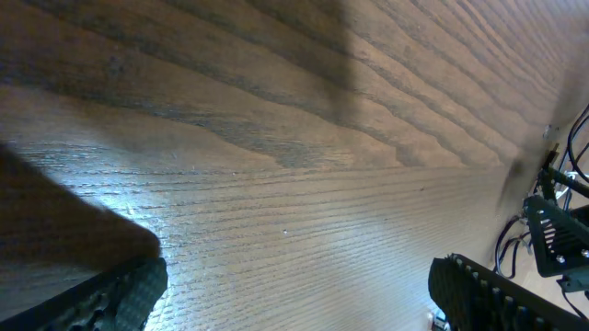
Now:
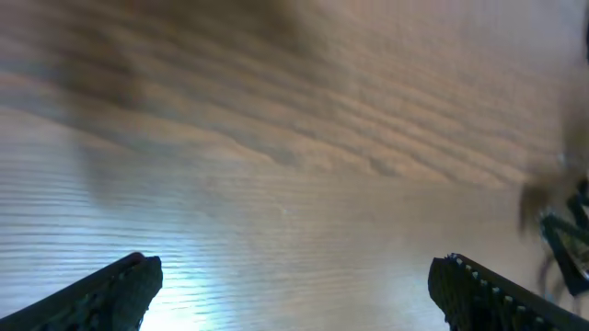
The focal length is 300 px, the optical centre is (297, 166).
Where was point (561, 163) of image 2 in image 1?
[545, 136]
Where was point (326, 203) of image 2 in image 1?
[338, 211]
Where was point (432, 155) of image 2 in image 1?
[455, 137]
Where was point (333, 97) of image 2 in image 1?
[372, 57]
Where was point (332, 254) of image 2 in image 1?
[336, 268]
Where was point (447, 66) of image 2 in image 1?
[500, 20]
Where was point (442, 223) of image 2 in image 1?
[444, 211]
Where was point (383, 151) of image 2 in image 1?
[412, 135]
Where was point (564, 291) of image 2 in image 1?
[507, 249]
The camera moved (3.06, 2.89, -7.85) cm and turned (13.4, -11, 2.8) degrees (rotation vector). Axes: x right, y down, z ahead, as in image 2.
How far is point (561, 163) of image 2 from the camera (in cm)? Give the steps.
In image 1: (545, 136)
Lens distortion: small
Without the rotation = (545, 136) rotated by (-13.4, 11, -2.8) degrees = (661, 191)
Shift in x = 661 − 561 = 100 px
Pixels from centre = 661 − 297 = 364 px
Depth = (focal length × move right − pixels from centre × move ahead) ÷ shift = (300 × 3.06 − 364 × (-7.85)) ÷ 100 = (918 − (-2857.4)) ÷ 100 = 3775.4 ÷ 100 = 37.8 cm
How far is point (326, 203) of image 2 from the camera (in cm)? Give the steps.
In image 1: (338, 211)
Lens distortion: small
Without the rotation = (338, 211) rotated by (-13.4, 11, -2.8) degrees = (409, 287)
Shift in y = 287 − 203 = 84 px
Pixels from centre = 287 − 166 = 121 px
Depth = (focal length × move down − pixels from centre × move ahead) ÷ shift = (300 × 2.89 − 121 × (-7.85)) ÷ 84 = (867 − (-949.85)) ÷ 84 = 1816.85 ÷ 84 = 21.6 cm
